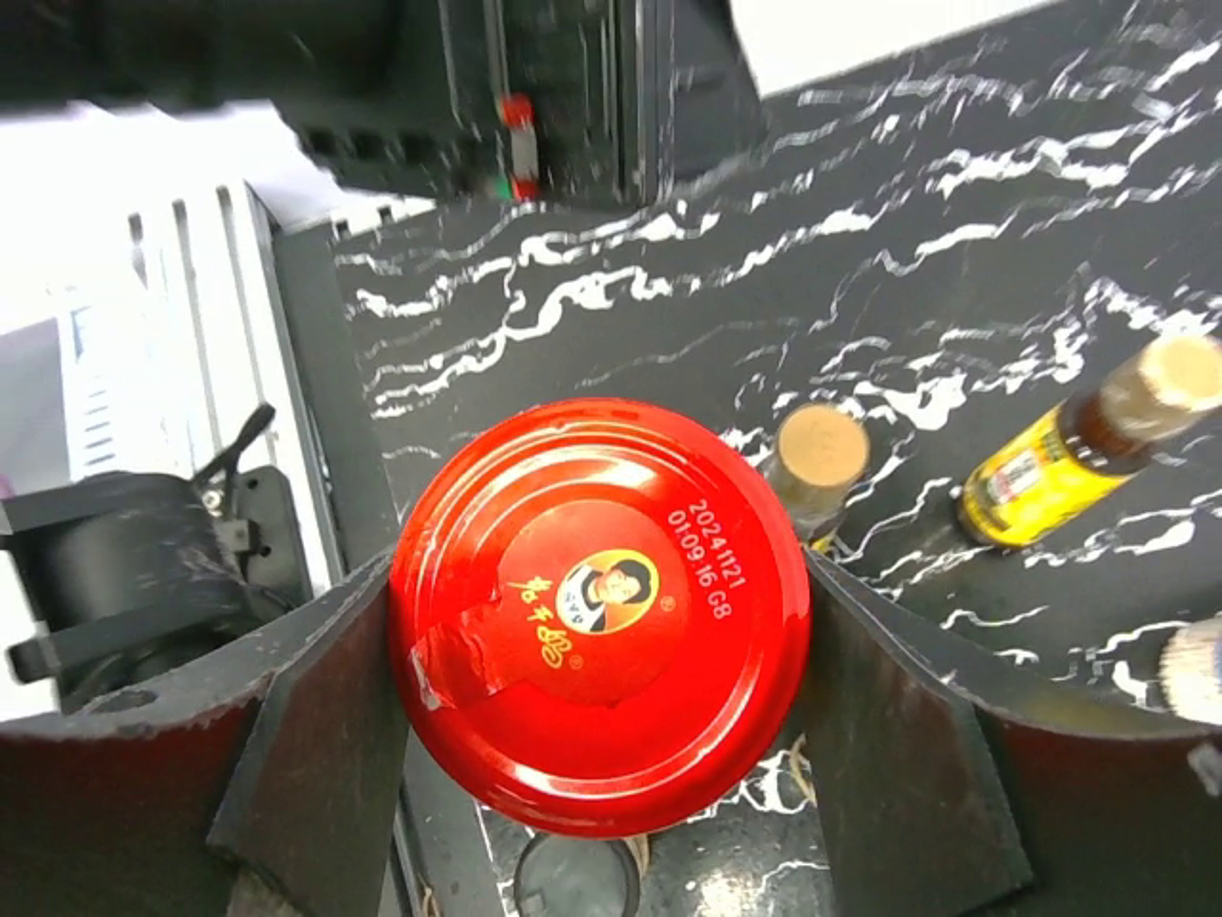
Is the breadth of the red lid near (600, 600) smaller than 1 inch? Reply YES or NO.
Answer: NO
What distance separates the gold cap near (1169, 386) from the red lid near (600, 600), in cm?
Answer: 22.1
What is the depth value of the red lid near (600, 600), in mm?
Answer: 111
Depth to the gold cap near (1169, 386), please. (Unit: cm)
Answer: 23.5
